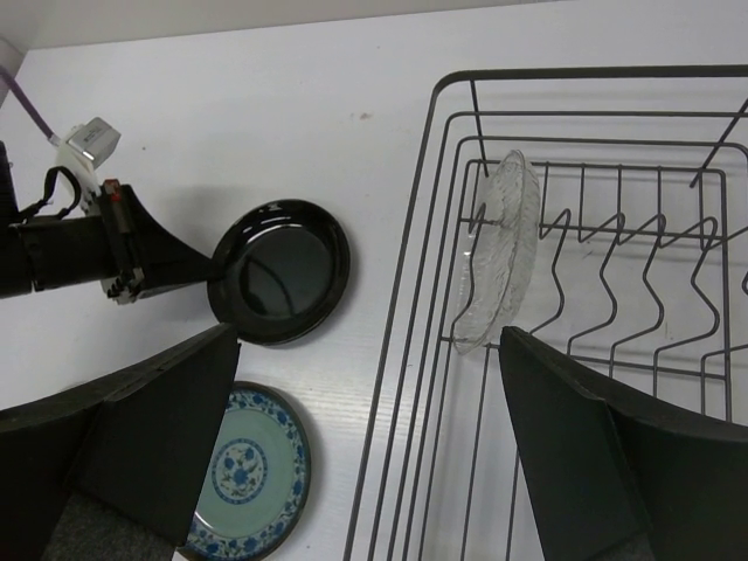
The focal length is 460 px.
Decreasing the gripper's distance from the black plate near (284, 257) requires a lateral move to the left.
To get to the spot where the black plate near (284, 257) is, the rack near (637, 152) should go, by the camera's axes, 13.0 in left, 3.7 in down and 1.9 in forward.
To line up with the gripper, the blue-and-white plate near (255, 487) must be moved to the right in this image.
